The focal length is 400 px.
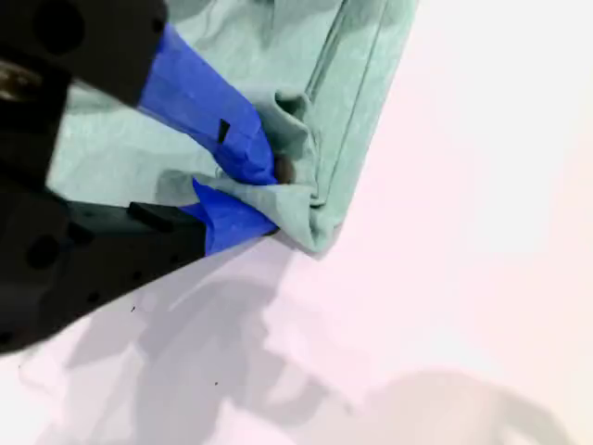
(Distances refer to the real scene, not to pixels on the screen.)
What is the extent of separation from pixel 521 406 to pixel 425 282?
1.52 inches

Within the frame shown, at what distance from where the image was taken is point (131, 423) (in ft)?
0.46

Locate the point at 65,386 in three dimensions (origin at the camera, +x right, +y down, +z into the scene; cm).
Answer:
(-9.5, 7.2, 15.5)

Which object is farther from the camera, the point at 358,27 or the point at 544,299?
the point at 358,27

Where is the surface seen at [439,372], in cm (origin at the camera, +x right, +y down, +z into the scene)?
(3.3, 4.6, 10.8)

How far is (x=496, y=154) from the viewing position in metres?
0.12

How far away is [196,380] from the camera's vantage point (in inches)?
5.32

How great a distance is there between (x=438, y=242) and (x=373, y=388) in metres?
0.05

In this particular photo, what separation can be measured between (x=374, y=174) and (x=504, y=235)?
4.4cm

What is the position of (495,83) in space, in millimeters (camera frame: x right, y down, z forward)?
(55, -44, 125)

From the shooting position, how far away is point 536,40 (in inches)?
4.87

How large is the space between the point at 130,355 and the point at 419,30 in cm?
16.3

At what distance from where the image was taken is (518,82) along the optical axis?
0.12m

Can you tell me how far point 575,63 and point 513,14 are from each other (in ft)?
0.09

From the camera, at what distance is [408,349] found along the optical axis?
0.11m

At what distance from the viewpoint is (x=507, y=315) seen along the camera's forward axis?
0.348ft

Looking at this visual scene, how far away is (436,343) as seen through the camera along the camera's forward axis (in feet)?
0.36

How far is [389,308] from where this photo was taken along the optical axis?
11.8 centimetres

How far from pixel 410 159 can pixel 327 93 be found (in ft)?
0.13

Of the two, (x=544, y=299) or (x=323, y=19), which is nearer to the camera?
(x=544, y=299)

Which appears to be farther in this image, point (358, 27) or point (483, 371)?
point (358, 27)
